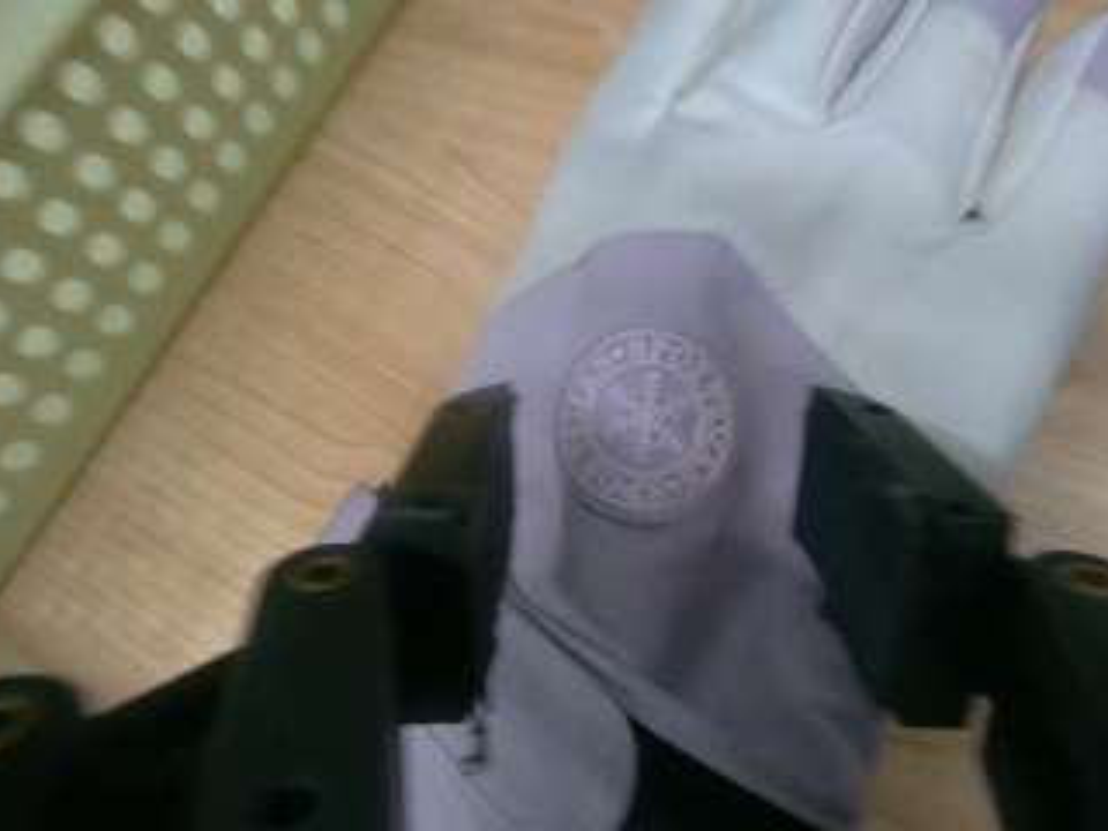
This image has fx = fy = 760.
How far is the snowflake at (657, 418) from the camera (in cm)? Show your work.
True size ~ 1.1 cm
Opposite edges: (607, 418), (694, 418)
Size in the image = 694 - 607 = 87 px
Depth = focal length * true size / size in the image = 760 * 1.1 / 87 = 9.6 cm
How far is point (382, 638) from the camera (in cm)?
6.0
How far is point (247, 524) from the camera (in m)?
0.21
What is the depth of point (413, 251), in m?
0.23
